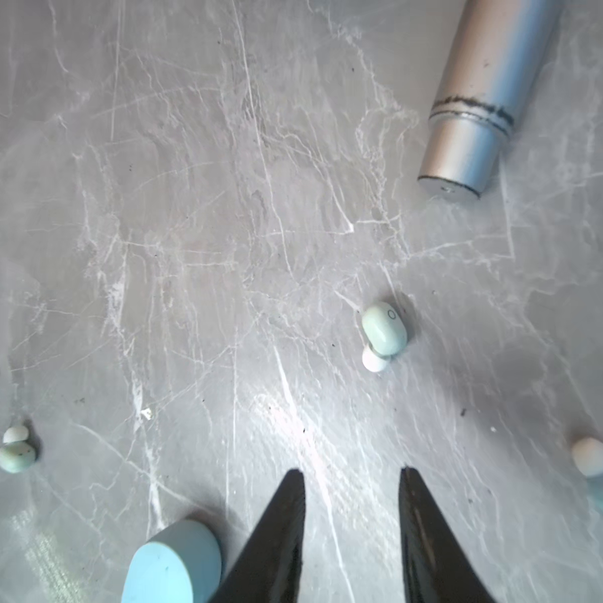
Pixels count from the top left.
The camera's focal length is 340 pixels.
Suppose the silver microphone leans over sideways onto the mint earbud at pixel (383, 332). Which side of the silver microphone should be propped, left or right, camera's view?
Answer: left
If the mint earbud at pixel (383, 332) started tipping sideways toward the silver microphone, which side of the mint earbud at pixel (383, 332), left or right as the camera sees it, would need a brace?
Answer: right
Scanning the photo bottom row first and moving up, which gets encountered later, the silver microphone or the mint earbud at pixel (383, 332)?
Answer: the silver microphone
